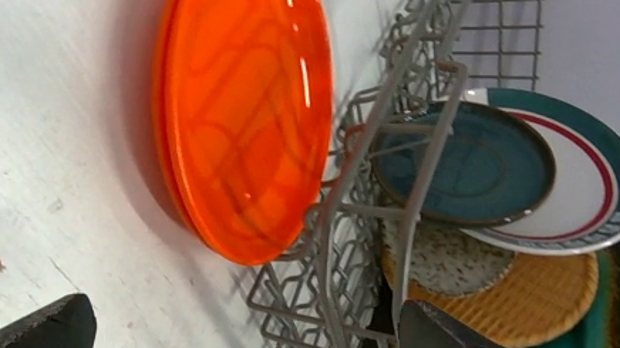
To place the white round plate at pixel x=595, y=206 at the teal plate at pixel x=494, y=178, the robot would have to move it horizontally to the left in the image.
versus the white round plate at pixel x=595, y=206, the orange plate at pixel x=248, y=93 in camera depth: closer
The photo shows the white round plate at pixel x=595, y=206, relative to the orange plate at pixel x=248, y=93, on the right.
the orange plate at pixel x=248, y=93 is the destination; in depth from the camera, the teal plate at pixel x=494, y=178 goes closer
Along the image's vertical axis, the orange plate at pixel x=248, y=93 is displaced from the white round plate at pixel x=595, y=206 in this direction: up.
